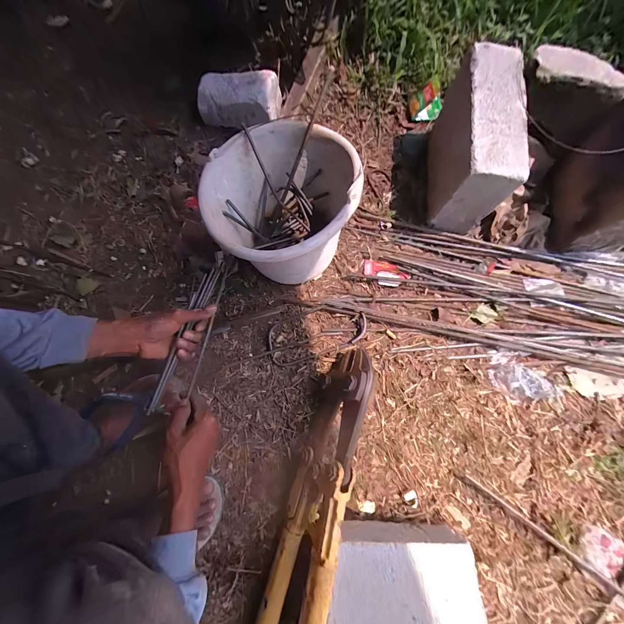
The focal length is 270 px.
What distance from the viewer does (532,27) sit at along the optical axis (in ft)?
2.271

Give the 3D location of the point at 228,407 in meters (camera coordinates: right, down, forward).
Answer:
(-0.157, 0.178, 0.500)

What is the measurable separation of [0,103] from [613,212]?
4.476ft

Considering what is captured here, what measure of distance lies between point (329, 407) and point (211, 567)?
0.305 meters

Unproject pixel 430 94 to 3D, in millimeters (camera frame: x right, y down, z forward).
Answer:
(289, -530, 653)

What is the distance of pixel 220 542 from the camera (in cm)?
43.2

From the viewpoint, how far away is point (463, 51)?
685mm

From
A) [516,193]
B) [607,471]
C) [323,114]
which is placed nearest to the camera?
[607,471]

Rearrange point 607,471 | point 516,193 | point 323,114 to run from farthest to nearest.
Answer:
point 323,114 → point 516,193 → point 607,471

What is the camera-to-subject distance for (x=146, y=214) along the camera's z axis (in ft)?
2.071

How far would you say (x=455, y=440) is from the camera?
0.475 metres

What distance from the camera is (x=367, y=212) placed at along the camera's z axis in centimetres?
63.3

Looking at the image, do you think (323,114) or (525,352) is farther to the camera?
(323,114)

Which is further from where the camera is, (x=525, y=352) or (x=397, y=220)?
(x=397, y=220)

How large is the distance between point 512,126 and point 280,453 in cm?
70.6

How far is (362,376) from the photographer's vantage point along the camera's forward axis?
422mm

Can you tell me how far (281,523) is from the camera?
44.1 centimetres

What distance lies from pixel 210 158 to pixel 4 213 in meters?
0.541

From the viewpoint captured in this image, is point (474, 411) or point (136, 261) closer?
point (474, 411)

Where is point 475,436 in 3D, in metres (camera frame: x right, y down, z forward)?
(0.291, 0.221, 0.477)

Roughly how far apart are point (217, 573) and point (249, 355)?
1.129ft

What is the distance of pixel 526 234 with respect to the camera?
0.581m

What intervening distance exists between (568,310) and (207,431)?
27.77 inches
